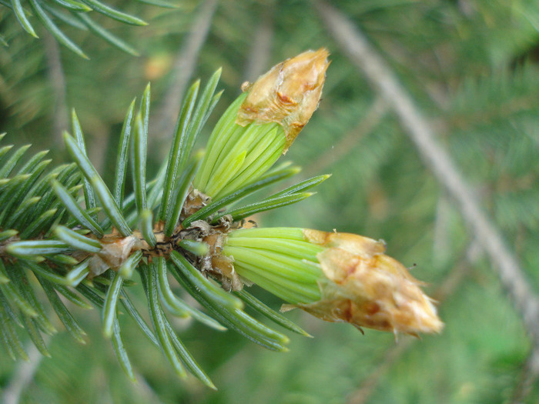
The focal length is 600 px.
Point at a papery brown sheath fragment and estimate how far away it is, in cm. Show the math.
Pixel: (368, 286)
Edge pixels: (303, 232), (439, 331)
Apparent size = sqrt((439 - 303)^2 + (331 - 232)^2) = 168 px
Actual size: about 1.8 cm
Depth = focal length * actual size / apparent size = 600 * 1.8 / 168 = 6.4 cm
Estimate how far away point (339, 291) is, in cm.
6.5
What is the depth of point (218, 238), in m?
0.071
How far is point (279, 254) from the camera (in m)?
0.069
